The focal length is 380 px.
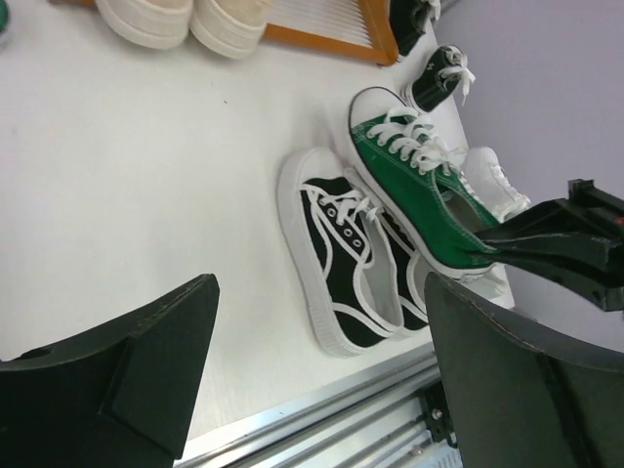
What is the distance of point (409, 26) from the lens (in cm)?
63.3

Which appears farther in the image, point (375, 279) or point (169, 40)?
point (375, 279)

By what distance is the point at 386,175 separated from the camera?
40.5 centimetres

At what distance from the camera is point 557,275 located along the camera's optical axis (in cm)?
28.9

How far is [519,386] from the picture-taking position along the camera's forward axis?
77 mm

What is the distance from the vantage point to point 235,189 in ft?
1.365

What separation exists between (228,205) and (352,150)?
214 mm

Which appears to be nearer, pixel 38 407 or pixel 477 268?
pixel 38 407

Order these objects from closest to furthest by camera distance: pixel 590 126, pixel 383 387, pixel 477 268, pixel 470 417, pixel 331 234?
pixel 470 417
pixel 477 268
pixel 331 234
pixel 383 387
pixel 590 126

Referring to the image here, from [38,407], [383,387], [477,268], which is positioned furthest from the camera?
[383,387]

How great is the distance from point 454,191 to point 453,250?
6.0 cm

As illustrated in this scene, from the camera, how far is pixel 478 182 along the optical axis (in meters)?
0.660

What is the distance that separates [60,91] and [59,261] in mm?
151

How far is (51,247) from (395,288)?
0.321 meters

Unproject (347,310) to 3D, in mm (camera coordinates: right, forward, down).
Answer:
(36, 388, 78)

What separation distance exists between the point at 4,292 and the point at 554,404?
338 millimetres

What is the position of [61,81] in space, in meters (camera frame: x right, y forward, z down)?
(-0.221, 0.335, -0.134)

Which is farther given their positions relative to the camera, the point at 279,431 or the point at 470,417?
the point at 279,431

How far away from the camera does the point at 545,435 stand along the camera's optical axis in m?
0.068

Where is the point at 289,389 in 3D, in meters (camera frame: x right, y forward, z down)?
(-0.023, 0.393, 0.160)

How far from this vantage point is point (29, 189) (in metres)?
0.301

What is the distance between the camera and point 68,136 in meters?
0.328

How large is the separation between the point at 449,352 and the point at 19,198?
1.078 feet
